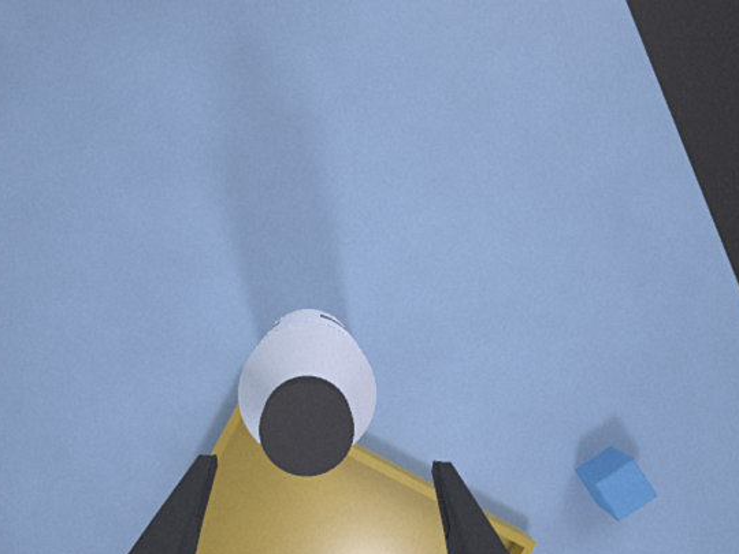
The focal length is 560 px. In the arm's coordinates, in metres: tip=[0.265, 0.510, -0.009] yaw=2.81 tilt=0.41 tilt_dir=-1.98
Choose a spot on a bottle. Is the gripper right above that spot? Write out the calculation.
Bottle: pixel (307, 405)
Going straight down, the gripper lands at: (323, 449)
Gap right in the image ≈ -0.006 m
Gap up in the image ≈ 0.014 m
Image right, in the arm's axes = (cos(yaw), sin(yaw)) = (cos(2.81), sin(2.81)) = (-0.946, 0.326)
Image up, in the arm's axes = (-sin(yaw), cos(yaw)) = (-0.326, -0.946)
Move = gap right * image right + gap up * image up = -0.006 * (-0.946, 0.326) + 0.014 * (-0.326, -0.946) = (0.001, -0.015) m
Target = tip + move = (0.265, 0.510) + (0.001, -0.015) = (0.266, 0.495) m
Length of the move = sqrt(0.001^2 + (-0.015)^2) = 0.015 m
Lined up (within 0.02 m)? 0.015 < 0.02, so yes
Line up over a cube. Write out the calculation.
Cube: pixel (616, 483)
Going straight down, the gripper lands at: (323, 449)
Gap right in the image ≈ 0.179 m
Gap up in the image ≈ -0.062 m
Image right, in the arm's axes = (cos(yaw), sin(yaw)) = (cos(2.81), sin(2.81)) = (-0.946, 0.326)
Image up, in the arm's axes = (-sin(yaw), cos(yaw)) = (-0.326, -0.946)
Move = gap right * image right + gap up * image up = 0.179 * (-0.946, 0.326) + (-0.062) * (-0.326, -0.946) = (-0.149, 0.117) m
Target = tip + move = (0.265, 0.510) + (-0.149, 0.117) = (0.116, 0.627) m
Length of the move = sqrt((-0.149)^2 + 0.117^2) = 0.189 m
Lined up before moving (within 0.02 m)? 0.189 >= 0.02, so no
